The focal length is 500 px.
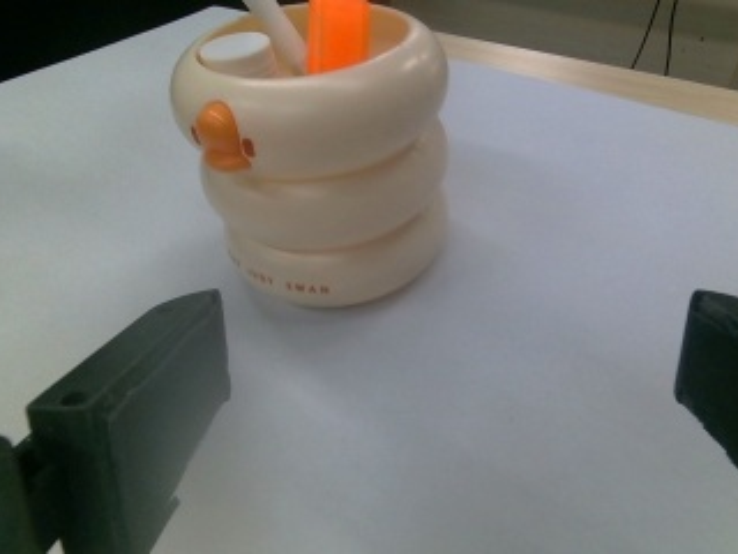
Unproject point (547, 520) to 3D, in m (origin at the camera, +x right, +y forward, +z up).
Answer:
(0.054, 0.146, -0.073)

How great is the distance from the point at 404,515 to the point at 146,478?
10.5 cm

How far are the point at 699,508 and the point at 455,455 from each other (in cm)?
7.4

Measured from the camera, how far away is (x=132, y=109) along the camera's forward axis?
391 millimetres

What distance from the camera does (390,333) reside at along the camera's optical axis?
0.206 metres

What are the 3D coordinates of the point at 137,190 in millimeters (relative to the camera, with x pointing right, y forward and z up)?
(-137, 307, 51)

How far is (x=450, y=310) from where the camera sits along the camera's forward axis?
0.690 feet

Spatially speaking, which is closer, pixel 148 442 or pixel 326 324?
pixel 148 442

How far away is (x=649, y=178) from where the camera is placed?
0.260 meters

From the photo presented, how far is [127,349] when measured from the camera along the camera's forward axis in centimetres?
7.4

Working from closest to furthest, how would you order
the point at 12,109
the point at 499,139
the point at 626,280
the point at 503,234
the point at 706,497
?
the point at 706,497 < the point at 626,280 < the point at 503,234 < the point at 499,139 < the point at 12,109

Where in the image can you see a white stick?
[273, 35]

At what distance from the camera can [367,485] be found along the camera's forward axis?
162 mm

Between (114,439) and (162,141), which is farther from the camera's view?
(162,141)

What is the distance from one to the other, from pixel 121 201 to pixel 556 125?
10.51 inches

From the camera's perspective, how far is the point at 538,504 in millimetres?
150

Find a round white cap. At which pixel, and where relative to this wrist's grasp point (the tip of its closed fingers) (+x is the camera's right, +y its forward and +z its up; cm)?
(238, 54), offset (-6.2, 6.5, 8.3)

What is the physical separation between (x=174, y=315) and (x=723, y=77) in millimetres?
1500

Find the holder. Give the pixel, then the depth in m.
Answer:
[321,174], 0.170 m

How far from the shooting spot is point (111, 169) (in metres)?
0.329
